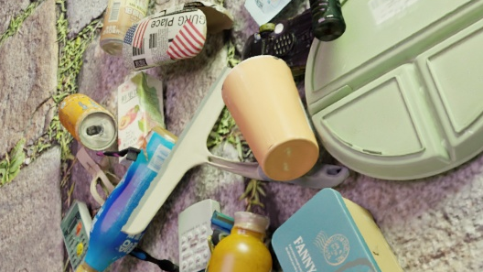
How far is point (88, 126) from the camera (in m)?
1.15
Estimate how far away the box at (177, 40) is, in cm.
108.2
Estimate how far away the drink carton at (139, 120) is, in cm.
111.2
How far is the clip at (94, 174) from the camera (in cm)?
115.4
